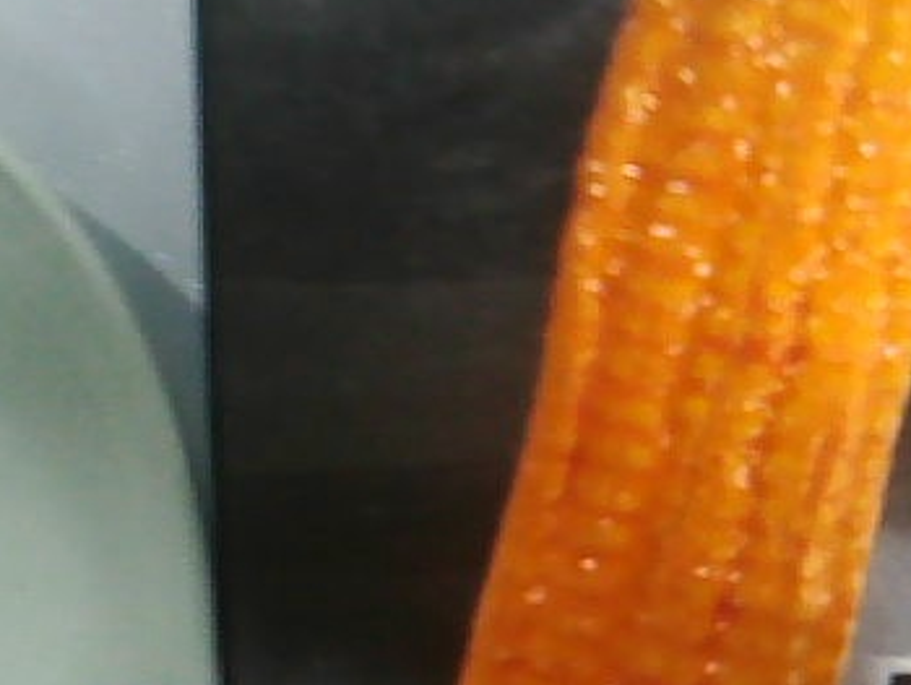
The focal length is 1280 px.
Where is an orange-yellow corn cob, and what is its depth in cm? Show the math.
Location: (771, 178)
Edges: (539, 389), (886, 473)
Size in the image = √((886 − 539)² + (473 − 389)²) = 357 px
True size ≈ 3.5 cm
Depth = focal length × true size ÷ size in the image = 1280 × 3.5 ÷ 357 = 12.5 cm
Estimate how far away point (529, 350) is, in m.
0.163
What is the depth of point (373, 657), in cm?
16.9
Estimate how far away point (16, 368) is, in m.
0.205
